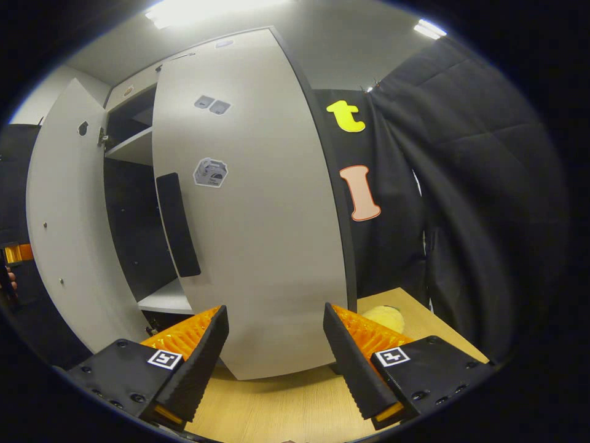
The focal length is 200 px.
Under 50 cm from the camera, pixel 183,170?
yes

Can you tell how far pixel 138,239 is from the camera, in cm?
41.4 cm

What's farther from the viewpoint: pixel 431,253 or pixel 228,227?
pixel 431,253

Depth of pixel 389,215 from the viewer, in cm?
94.8 cm

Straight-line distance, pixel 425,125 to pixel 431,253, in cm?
71.7 cm

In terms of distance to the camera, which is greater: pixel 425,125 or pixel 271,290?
pixel 425,125

